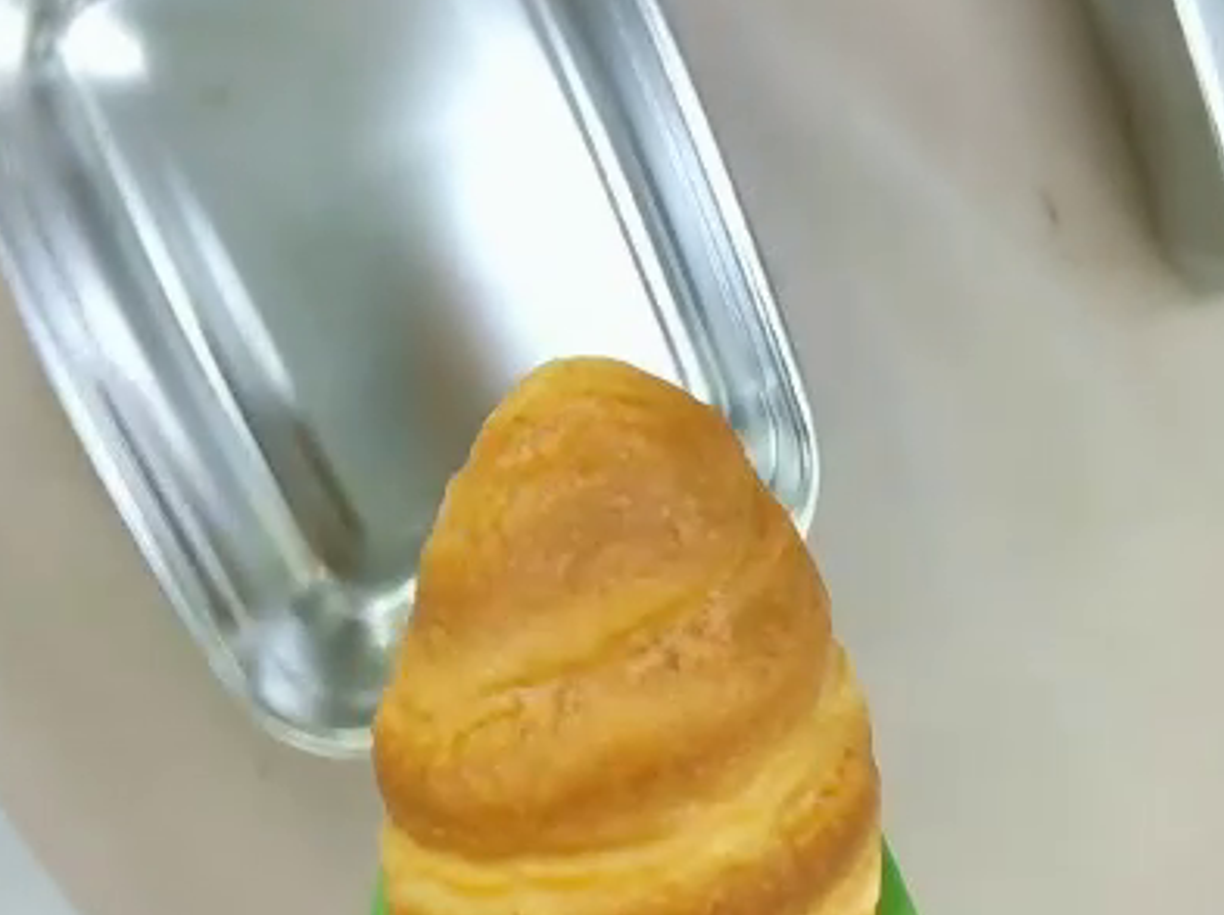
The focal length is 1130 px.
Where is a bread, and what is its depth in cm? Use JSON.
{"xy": [627, 813], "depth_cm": 10.1}
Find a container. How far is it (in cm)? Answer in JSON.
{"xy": [344, 238], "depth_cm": 24.3}
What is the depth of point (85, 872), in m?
0.30
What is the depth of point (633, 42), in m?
0.20
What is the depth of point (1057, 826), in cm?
32.5
